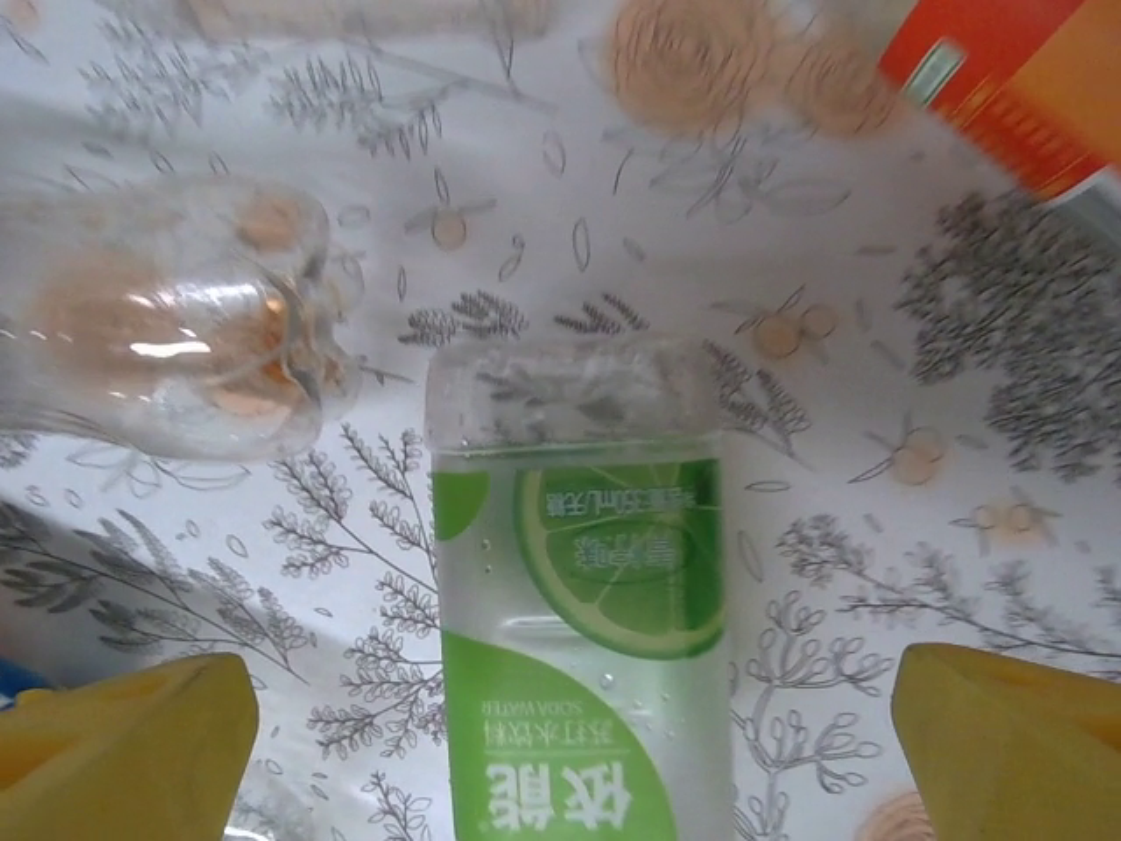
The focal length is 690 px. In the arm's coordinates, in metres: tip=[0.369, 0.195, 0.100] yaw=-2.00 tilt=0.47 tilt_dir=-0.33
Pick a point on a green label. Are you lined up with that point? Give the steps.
Green label: at (620, 538)
Where the gripper would land: (579, 624)
Error right in the image ≈ 0.007 m
Error up in the image ≈ 0.015 m
Image right, in the arm's axes = (cos(yaw), sin(yaw)) = (cos(-2.00), sin(-2.00)) = (-0.416, -0.909)
Image up, in the arm's axes = (-sin(yaw), cos(yaw)) = (0.909, -0.416)
Move = error right × image right + error up × image up = 0.007 × (-0.416, -0.909) + 0.015 × (0.909, -0.416) = (0.011, -0.013) m
New position = tip + move = (0.369, 0.195) + (0.011, -0.013) = (0.380, 0.182) m
Distance to move = √(0.011² + (-0.013)²) = 0.017 m
Lined up (within 0.02 m)? 0.017 < 0.02, so yes
